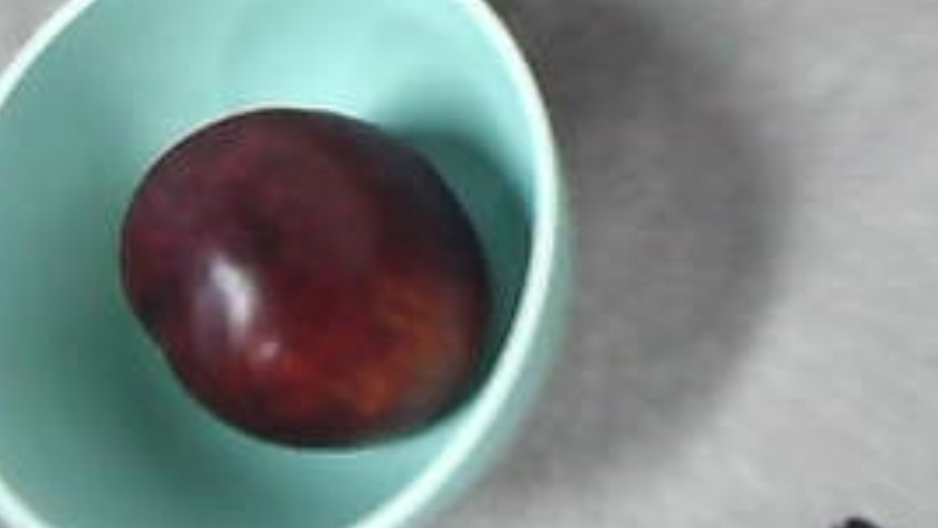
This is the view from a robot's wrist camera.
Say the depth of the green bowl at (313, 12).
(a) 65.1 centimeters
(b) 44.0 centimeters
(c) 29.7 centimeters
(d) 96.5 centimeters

(c)

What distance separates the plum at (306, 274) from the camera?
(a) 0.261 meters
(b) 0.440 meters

(a)

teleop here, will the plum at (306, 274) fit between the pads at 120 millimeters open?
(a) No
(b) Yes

(b)

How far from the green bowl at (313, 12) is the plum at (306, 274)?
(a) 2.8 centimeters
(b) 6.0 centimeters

(b)

